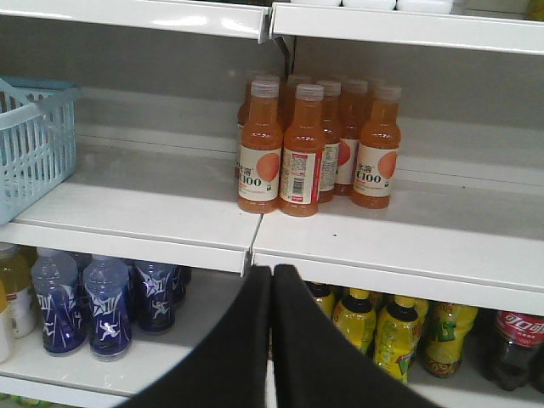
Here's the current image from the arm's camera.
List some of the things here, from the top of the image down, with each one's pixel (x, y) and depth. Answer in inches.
1. orange juice bottle: [293, 81]; 26.0 in
2. orange juice bottle: [352, 103]; 27.3 in
3. orange juice bottle: [243, 111]; 28.6 in
4. orange juice bottle: [331, 123]; 25.5 in
5. orange juice bottle: [262, 134]; 24.1 in
6. orange juice bottle: [381, 137]; 26.1 in
7. orange juice bottle: [304, 141]; 24.1 in
8. light blue plastic basket: [37, 144]; 23.8 in
9. yellow bottle: [14, 273]; 28.7 in
10. clear bottle with white cap: [54, 274]; 27.4 in
11. dark blue bottle: [154, 287]; 30.5 in
12. yellow bottle: [354, 315]; 25.8 in
13. yellow bottle: [450, 323]; 28.0 in
14. yellow bottle: [398, 334]; 25.5 in
15. dark cola bottle: [516, 338]; 27.7 in

